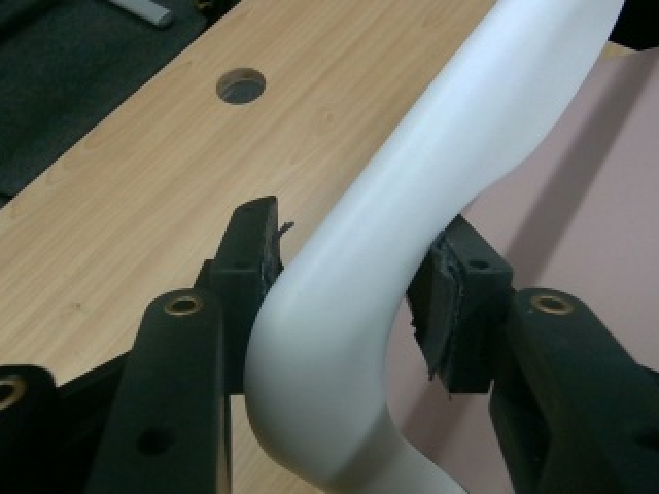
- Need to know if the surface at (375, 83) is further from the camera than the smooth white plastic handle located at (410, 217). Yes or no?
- yes
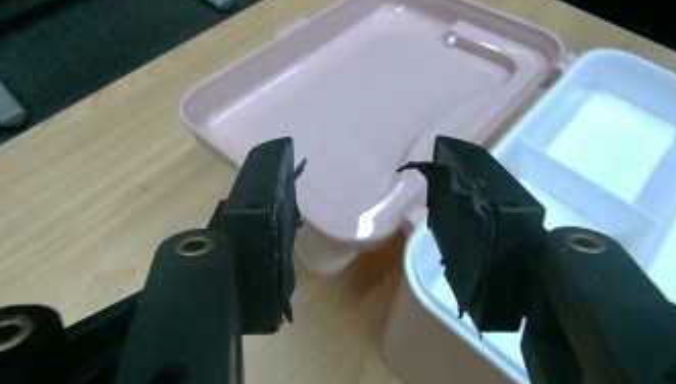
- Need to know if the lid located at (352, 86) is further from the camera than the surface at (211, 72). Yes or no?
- no
